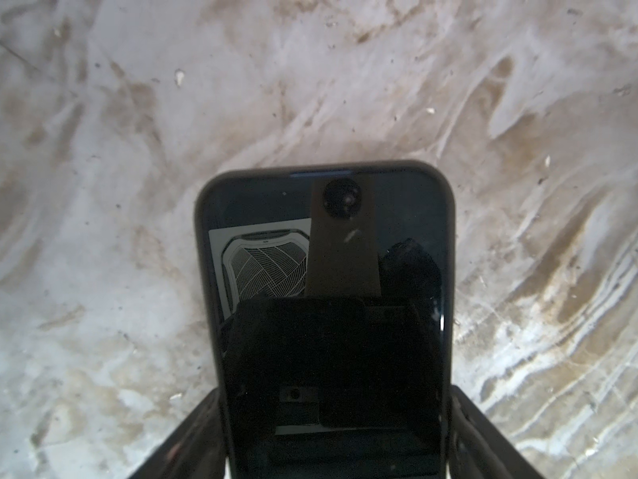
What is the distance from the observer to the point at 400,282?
0.079m

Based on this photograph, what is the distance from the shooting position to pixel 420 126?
0.271 feet

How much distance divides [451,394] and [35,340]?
0.144 meters

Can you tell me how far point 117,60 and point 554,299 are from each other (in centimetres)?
15.6

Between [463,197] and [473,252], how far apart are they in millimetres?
18

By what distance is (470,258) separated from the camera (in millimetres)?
86

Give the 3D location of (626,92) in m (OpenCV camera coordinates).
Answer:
(0.093, -0.042, 0.077)

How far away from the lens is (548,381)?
8.9 cm

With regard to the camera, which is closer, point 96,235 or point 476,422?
point 476,422

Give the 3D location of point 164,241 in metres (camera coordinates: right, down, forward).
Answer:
(-0.050, 0.001, 0.093)

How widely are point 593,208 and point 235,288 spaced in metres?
0.117

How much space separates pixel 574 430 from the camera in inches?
3.58

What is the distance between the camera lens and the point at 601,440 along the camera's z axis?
0.091 metres

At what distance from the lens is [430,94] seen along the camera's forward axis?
81 millimetres

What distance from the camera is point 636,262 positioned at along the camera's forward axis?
83mm
